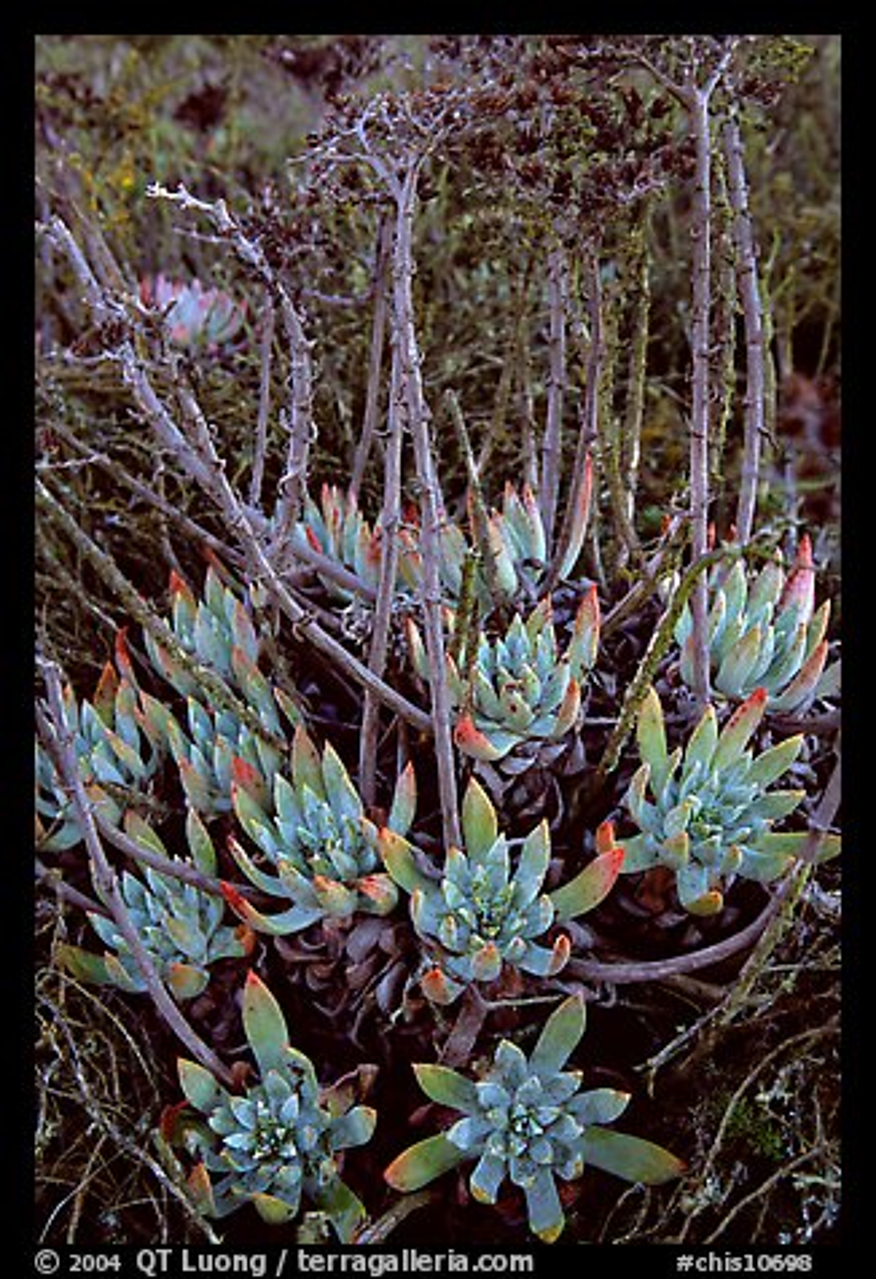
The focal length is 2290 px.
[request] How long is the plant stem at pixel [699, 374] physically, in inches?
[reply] 11.5
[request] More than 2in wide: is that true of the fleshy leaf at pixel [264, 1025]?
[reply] No.
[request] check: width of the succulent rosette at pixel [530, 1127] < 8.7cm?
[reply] No.
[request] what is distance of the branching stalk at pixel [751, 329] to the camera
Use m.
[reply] 1.155
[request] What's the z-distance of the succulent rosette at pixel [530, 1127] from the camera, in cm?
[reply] 105.9
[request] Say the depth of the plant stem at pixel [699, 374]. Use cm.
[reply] 108.8
